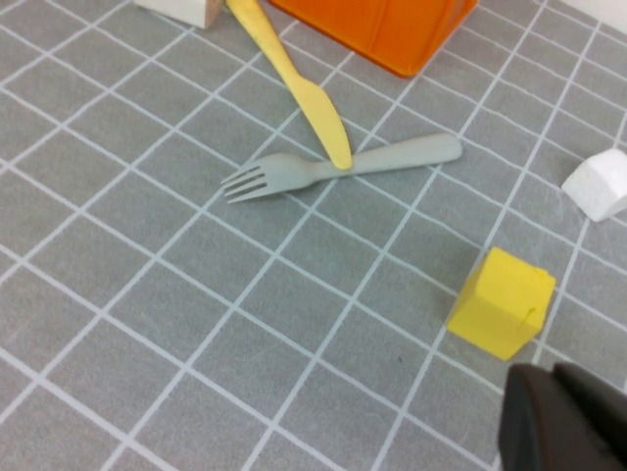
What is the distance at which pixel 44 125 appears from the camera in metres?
0.336

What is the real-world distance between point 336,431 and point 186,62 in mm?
249

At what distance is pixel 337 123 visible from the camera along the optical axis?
36.9 centimetres

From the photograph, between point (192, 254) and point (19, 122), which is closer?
point (192, 254)

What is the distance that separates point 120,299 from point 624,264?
292 mm

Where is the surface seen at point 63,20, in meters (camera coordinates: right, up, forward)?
(-0.155, 0.143, 0.383)

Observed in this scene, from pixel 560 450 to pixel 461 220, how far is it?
0.282 metres

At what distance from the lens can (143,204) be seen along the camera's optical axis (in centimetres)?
31.8

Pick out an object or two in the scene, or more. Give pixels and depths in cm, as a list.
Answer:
- yellow cube (503, 302): 28.3 cm

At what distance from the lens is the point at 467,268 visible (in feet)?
1.099

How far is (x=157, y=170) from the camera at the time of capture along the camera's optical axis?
1.092ft

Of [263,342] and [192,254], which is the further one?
[192,254]

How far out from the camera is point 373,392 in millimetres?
283

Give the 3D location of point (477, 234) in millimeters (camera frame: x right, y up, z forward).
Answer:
(102, 5, 351)

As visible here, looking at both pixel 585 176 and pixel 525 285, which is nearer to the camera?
pixel 525 285

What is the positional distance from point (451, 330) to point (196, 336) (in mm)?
131

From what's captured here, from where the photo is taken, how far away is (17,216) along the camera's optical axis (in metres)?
0.302

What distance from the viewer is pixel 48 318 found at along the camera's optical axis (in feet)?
0.906
